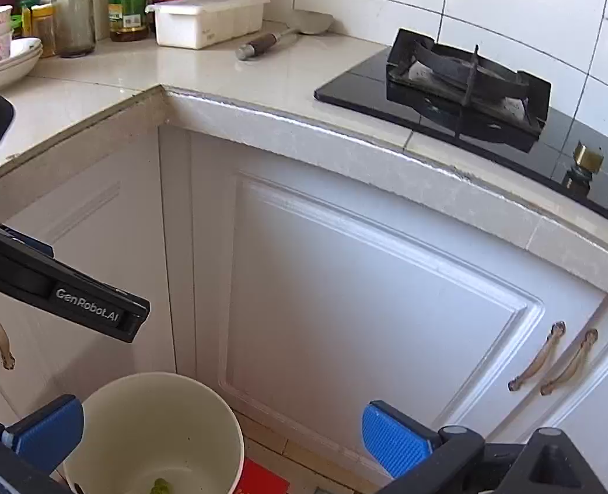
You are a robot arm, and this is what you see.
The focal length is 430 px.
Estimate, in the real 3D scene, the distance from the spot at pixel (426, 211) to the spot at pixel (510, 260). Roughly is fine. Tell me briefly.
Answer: Around 117 mm.
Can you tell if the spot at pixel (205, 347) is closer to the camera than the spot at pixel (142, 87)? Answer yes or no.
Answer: no
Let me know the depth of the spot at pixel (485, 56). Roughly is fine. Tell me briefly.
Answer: Roughly 796 mm from the viewpoint.
